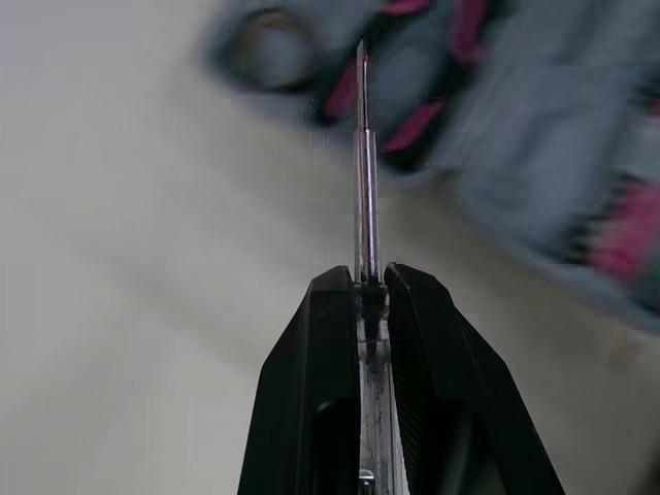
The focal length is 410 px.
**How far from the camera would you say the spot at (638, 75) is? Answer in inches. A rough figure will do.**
Approximately 7 in

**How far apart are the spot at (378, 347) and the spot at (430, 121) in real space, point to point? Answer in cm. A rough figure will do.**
Approximately 13 cm

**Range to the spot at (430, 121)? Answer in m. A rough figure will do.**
Approximately 0.18 m

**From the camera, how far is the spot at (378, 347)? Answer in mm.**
Approximately 94 mm

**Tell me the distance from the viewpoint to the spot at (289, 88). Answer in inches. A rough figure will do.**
Approximately 8 in

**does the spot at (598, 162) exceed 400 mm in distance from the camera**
No

